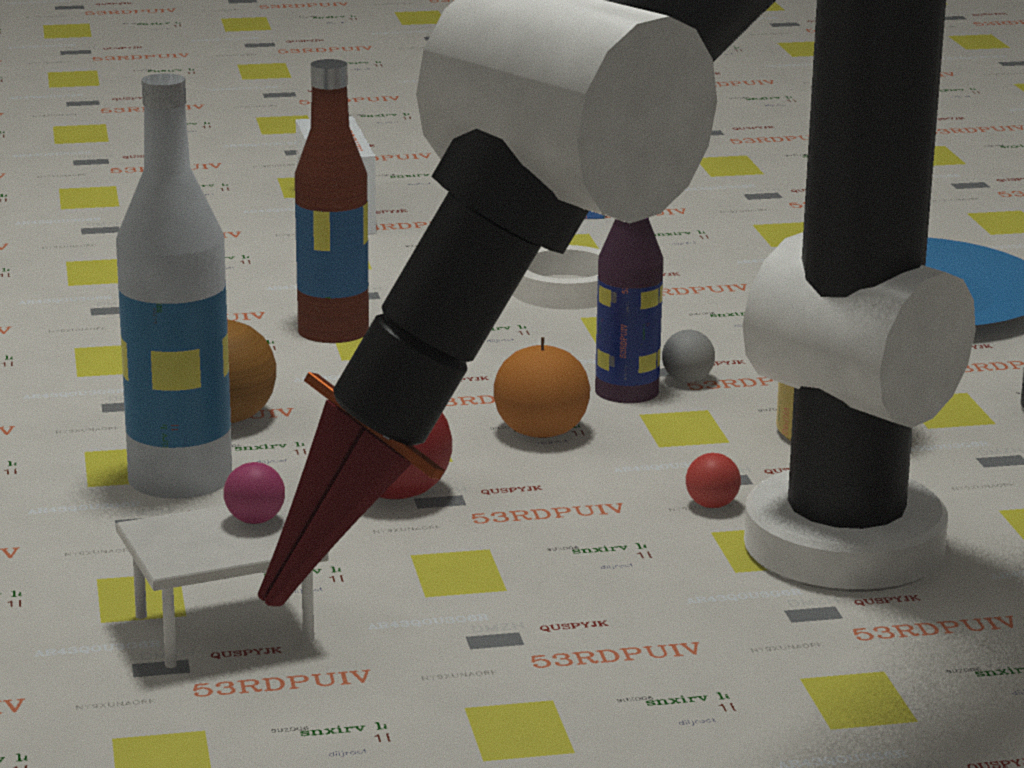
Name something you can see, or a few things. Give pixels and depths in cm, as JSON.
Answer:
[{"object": "bottle", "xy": [173, 314], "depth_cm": 178.6}]

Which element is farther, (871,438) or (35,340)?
(35,340)

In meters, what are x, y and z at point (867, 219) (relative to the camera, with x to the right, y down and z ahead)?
(0.229, -0.106, 1.641)

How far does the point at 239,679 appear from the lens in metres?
1.595

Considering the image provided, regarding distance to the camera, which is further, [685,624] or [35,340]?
[35,340]

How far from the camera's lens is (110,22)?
3.093m

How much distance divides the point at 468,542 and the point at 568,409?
181mm

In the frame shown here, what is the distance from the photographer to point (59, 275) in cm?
226.8

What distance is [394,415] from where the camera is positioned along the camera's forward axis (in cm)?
132.7

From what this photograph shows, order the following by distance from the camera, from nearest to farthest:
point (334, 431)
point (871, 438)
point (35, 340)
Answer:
point (334, 431)
point (871, 438)
point (35, 340)

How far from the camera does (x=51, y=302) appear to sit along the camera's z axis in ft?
7.236

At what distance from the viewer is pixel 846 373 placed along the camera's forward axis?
1.663 m

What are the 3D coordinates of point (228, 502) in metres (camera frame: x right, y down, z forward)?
(-0.182, 0.076, 1.635)

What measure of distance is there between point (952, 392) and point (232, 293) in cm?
75.4

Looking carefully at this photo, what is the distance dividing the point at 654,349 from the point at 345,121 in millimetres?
317

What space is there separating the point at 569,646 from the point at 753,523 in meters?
0.181

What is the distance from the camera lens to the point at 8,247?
233.6 centimetres

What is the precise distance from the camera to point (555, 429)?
1924mm
